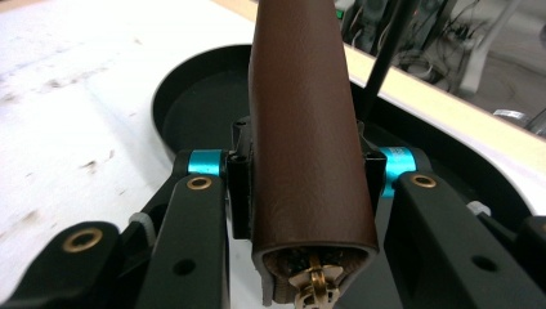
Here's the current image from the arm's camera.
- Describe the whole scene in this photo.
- A black gripper with teal accents is holding a brown, leather-like case with a metal zipper pull at its near end. Behind it, a black tray with a rounded rim and a thin black rod rest over a white, marked tabletop with a light wood-coloured edge. Cables and other equipment are visible on the floor in the background.
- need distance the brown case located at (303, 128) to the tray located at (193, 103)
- 8.0 inches
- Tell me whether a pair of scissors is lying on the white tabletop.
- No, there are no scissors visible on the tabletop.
